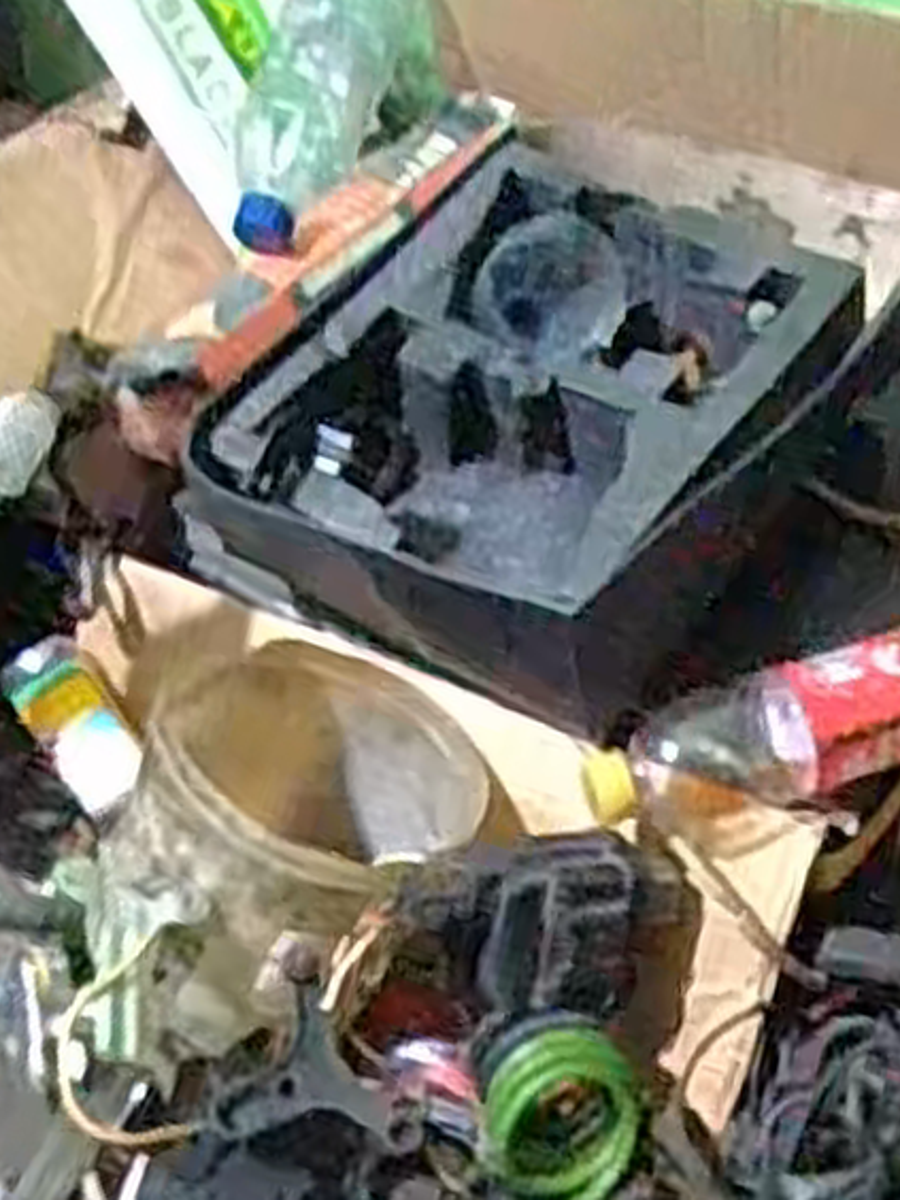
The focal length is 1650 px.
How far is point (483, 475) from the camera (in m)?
0.740
